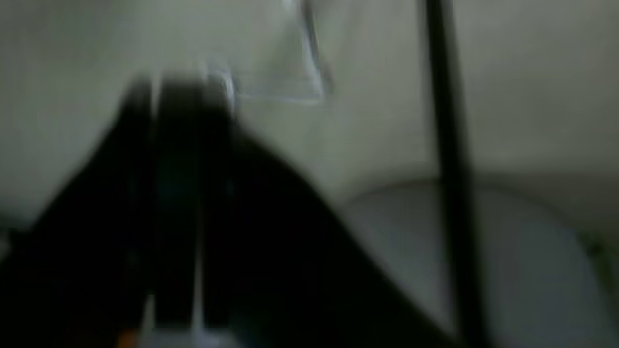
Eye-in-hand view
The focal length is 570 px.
[INFO] the point at <589, 326> depth value: 118.4 cm
[INFO] more remote of the point at <473, 264> and the point at <544, 290>: the point at <544, 290>
[INFO] the point at <231, 35> camera range: 92.3 cm
[INFO] est. distance the point at <1, 75> to the point at <340, 36>: 65.9 cm
